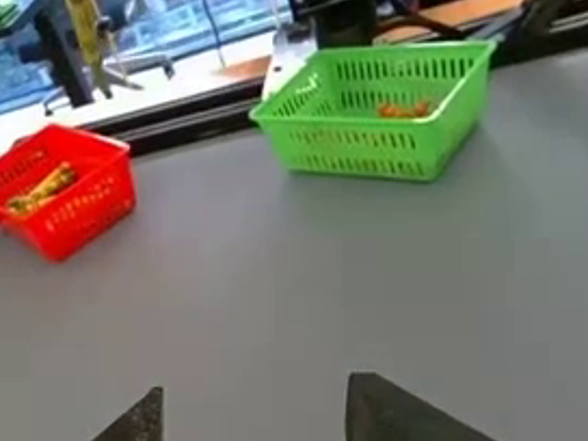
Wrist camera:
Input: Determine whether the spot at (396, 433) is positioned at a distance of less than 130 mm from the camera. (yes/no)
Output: yes
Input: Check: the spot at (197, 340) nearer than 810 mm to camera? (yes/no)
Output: yes
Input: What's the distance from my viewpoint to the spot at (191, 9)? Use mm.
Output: 3161
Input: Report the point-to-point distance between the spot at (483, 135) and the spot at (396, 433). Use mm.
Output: 492
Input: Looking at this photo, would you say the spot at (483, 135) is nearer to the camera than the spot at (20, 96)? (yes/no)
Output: yes
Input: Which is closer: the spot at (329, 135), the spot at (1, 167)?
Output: spot at (329, 135)
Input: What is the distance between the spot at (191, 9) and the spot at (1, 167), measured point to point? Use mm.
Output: 2672
